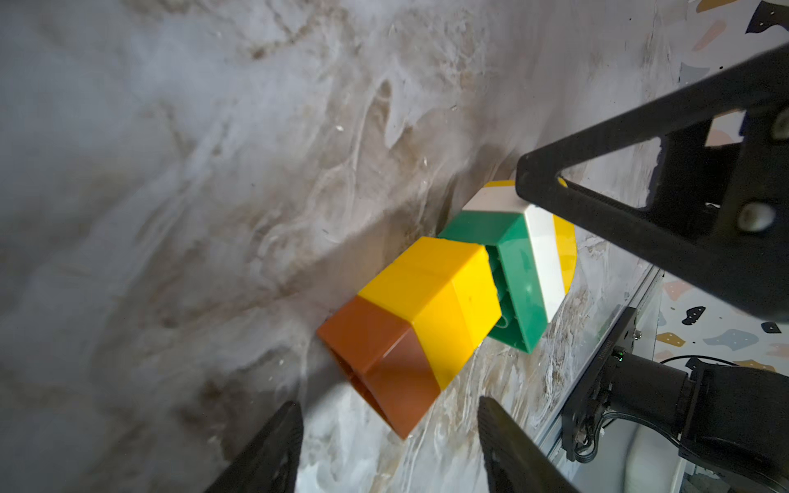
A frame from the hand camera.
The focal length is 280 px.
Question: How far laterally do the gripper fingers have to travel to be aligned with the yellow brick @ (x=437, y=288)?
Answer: 1.5 centimetres right.

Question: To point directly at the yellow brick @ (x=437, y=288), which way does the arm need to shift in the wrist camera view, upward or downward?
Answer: Up.

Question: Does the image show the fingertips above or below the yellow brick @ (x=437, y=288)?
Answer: Below.

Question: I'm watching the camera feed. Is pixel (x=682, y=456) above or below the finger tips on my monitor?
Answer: Below.

